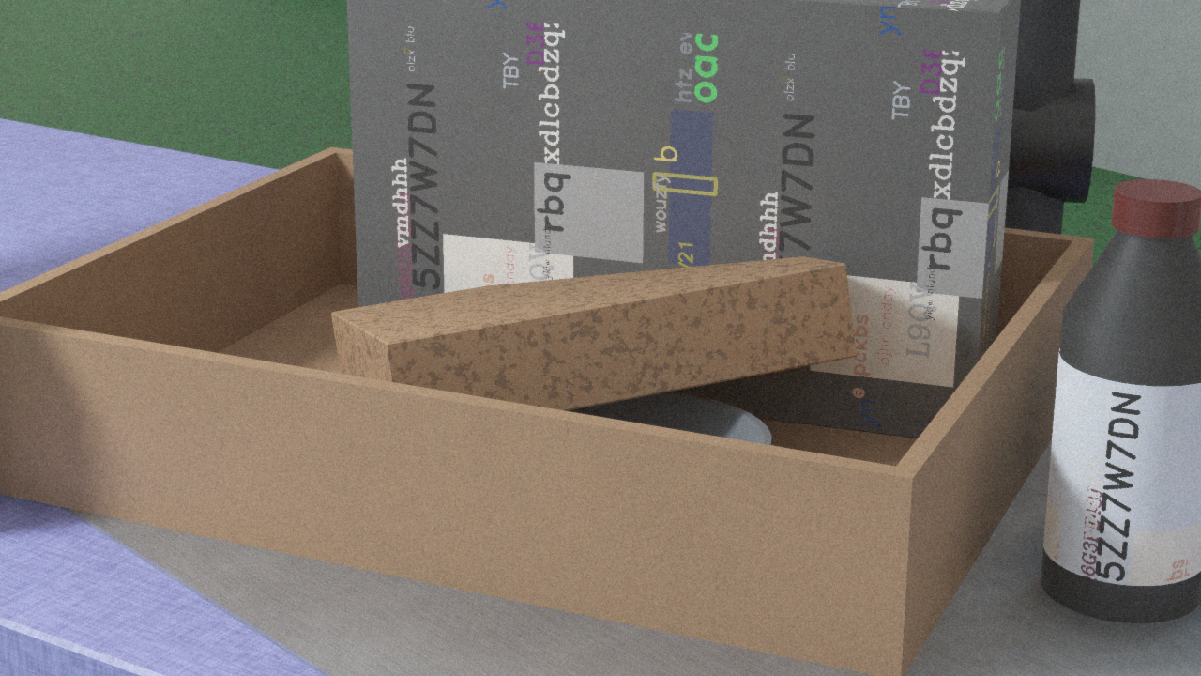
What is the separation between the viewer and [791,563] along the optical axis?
0.715m

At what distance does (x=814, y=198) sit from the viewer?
2.915 feet

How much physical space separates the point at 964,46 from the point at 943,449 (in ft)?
0.665

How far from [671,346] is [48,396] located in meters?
0.249

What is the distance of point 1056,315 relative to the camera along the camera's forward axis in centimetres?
88.7

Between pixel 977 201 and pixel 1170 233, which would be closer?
pixel 1170 233

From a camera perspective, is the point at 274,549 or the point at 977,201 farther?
the point at 977,201

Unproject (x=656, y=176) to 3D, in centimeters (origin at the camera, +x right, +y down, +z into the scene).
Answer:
(2.4, -7.1, 90.8)

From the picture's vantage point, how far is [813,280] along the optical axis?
85.3 cm

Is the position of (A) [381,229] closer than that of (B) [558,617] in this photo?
No

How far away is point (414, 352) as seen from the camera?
809 millimetres

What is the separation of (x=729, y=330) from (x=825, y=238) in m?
0.076

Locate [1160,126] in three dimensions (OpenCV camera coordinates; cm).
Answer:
(100.9, -38.1, 375.5)

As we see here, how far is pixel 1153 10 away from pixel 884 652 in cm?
320.5

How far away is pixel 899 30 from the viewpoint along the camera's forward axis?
854 mm

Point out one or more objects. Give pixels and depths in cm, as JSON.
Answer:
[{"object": "bottle", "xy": [1131, 419], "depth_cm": 72.7}]

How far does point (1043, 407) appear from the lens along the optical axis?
88.8 centimetres

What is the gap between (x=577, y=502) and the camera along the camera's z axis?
2.438ft
